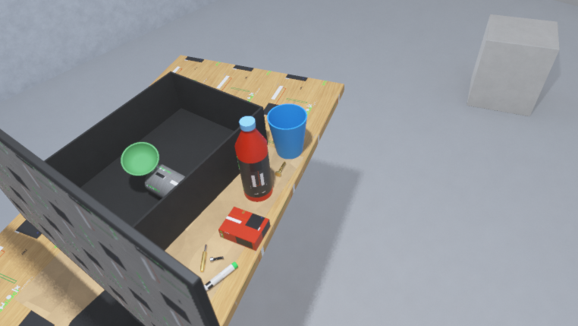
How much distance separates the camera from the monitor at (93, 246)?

459 mm

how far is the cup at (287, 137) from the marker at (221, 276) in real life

334 mm

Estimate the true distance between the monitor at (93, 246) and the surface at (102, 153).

603 mm

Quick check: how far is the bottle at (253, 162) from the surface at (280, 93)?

412 mm

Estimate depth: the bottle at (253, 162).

844 mm

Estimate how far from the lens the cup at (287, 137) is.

953 mm

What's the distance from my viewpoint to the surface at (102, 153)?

1004 mm

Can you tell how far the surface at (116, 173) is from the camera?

1013 mm

